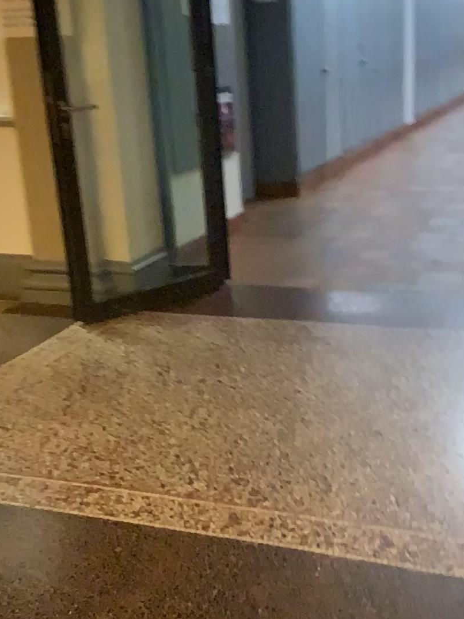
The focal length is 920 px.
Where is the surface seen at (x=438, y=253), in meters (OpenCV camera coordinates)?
(1.11, -0.30, 4.91)

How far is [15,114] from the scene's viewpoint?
487 centimetres

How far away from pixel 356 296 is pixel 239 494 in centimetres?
188

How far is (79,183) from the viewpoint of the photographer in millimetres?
4615

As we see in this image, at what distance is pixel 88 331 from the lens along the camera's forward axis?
4444 mm

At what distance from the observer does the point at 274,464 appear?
3023 millimetres

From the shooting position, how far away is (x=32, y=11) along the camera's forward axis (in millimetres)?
4749

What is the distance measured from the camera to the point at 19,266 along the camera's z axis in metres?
4.97

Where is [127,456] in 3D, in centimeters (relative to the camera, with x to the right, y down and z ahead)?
(-36, 50, 315)

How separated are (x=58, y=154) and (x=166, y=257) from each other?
2.57 ft

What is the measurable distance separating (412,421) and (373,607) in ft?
3.66

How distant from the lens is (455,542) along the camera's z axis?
8.24 feet

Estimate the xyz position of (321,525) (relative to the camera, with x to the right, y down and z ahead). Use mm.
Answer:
(261, 626, 2654)

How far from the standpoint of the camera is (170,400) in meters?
3.58

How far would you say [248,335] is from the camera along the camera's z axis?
13.8 feet

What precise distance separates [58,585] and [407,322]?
2275 mm
